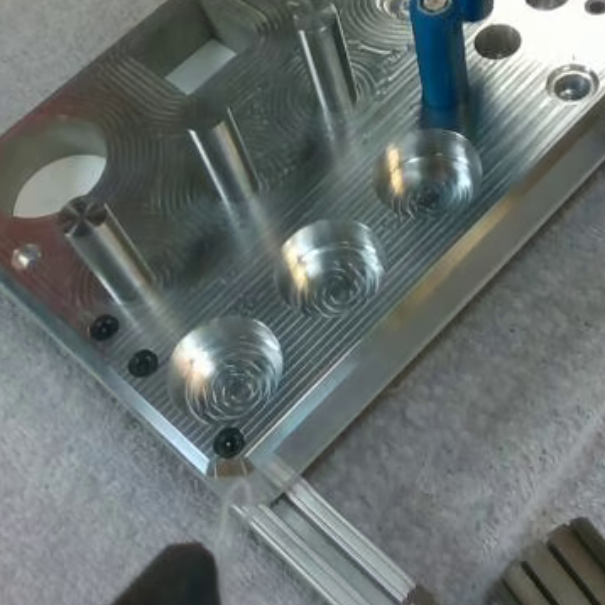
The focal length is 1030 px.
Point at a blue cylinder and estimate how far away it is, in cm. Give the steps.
Location: (435, 16)
Edges: (415, 51), (464, 44)
Size in pixels = sqrt((464 - 415)^2 + (51 - 44)^2) = 49 px
Actual size ≈ 1.7 cm
Distance = focal length * actual size / size in pixels = 1030 * 1.7 / 49 = 35.7 cm
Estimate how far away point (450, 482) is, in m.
0.364
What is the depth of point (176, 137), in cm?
39.0
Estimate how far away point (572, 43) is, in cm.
38.5
